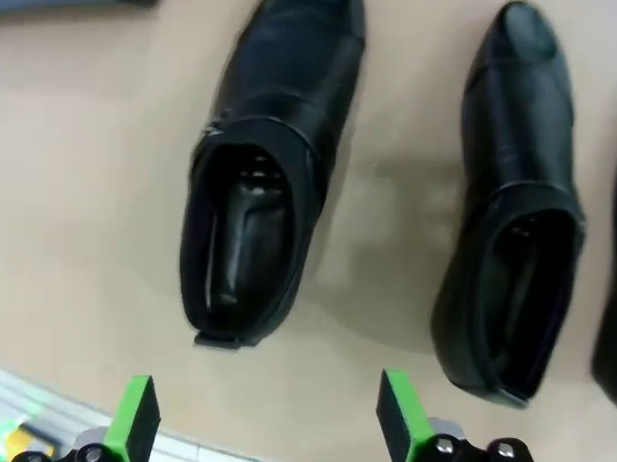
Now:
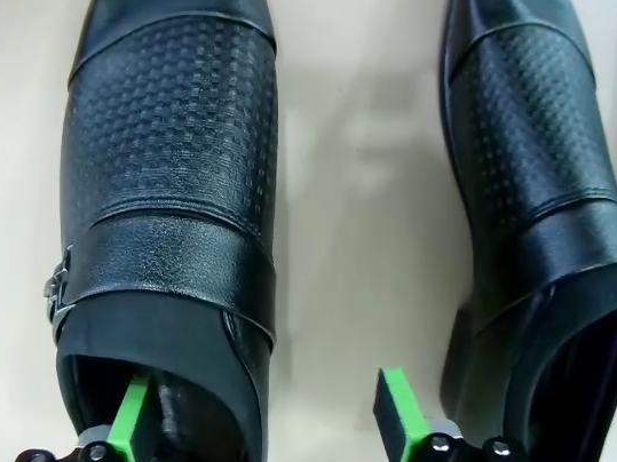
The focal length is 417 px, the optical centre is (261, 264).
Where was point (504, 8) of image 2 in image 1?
[508, 50]
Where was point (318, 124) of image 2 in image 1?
[381, 105]
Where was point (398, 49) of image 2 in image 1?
[441, 71]
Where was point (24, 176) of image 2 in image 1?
[182, 91]
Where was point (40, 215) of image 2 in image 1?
[185, 118]
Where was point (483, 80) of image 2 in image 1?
[486, 91]
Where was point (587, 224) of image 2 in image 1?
[530, 166]
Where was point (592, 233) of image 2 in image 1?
[532, 170]
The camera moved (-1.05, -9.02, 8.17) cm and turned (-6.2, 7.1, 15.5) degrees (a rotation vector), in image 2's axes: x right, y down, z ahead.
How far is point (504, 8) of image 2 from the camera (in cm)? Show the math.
In image 1: (508, 50)
Lens distortion: too large to triangulate
Depth: about 12.6 cm
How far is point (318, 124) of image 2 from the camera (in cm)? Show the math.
In image 1: (381, 105)
Lens distortion: too large to triangulate
Depth: about 17.6 cm
